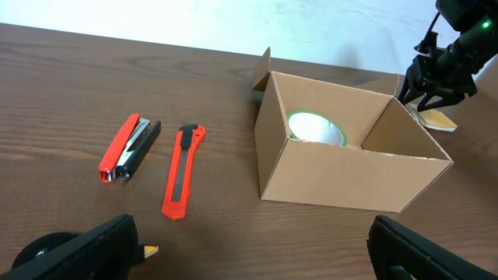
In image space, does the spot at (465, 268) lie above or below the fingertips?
below
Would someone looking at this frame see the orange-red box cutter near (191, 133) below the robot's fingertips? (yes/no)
no
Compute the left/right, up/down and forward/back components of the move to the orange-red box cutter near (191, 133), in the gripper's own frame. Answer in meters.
left: 0.081 m / down: 0.069 m / forward: 0.239 m
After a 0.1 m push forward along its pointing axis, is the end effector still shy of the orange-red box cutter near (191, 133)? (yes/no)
yes
